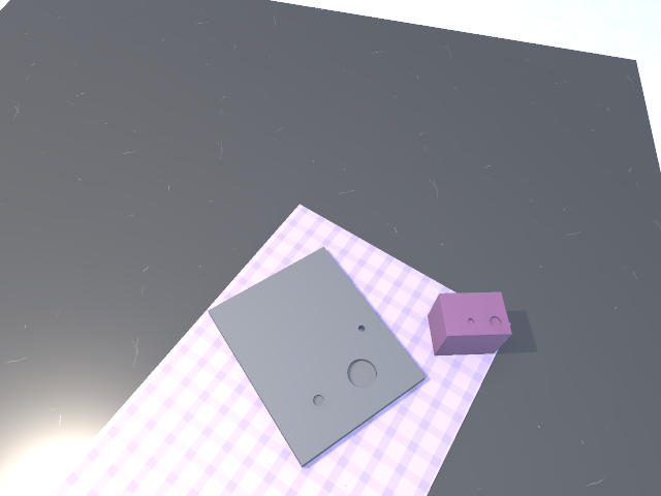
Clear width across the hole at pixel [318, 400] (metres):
0.012
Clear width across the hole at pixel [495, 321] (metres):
0.012
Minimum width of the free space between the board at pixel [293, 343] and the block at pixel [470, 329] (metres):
0.027
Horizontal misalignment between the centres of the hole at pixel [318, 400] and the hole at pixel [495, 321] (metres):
0.193
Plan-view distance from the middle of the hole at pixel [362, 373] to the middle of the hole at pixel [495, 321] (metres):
0.140
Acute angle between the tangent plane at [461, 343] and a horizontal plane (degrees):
90
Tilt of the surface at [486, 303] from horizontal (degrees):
0
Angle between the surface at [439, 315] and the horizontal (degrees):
88
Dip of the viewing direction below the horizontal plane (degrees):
58
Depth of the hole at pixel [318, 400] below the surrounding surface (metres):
0.004
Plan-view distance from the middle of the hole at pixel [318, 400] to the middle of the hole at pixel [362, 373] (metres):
0.054
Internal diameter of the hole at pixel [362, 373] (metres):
0.031
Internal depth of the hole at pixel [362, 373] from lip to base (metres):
0.006
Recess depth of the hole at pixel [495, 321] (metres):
0.003
